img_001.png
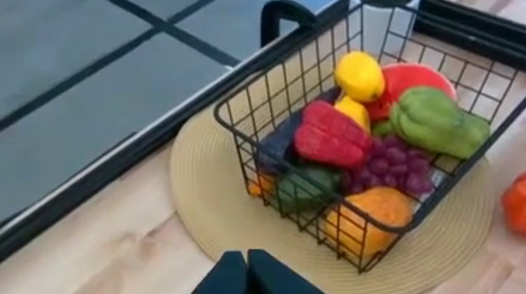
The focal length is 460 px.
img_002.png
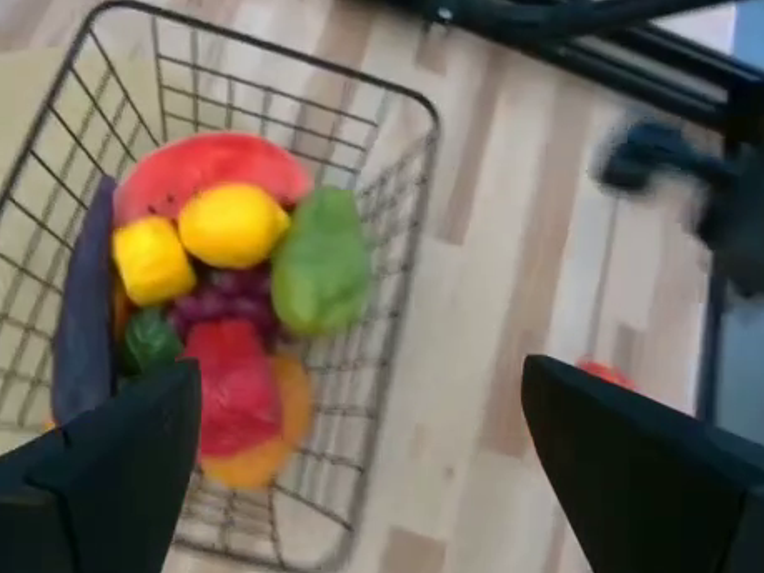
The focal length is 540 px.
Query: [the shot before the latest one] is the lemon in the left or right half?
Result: Right
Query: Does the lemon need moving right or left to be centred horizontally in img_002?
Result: Right
